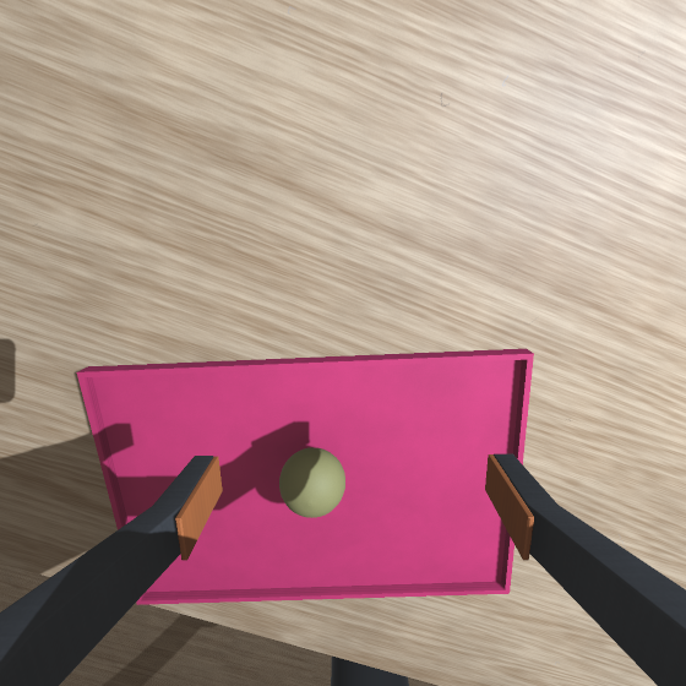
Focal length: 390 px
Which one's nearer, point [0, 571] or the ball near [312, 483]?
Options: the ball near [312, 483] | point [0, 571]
the ball near [312, 483]
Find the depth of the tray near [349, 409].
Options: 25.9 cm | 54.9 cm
25.9 cm
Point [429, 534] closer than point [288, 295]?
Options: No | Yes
No
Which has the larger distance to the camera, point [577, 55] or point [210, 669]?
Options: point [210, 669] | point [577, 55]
point [210, 669]
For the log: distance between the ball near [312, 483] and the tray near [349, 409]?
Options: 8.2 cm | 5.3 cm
5.3 cm
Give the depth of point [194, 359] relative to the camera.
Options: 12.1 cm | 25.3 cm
25.3 cm
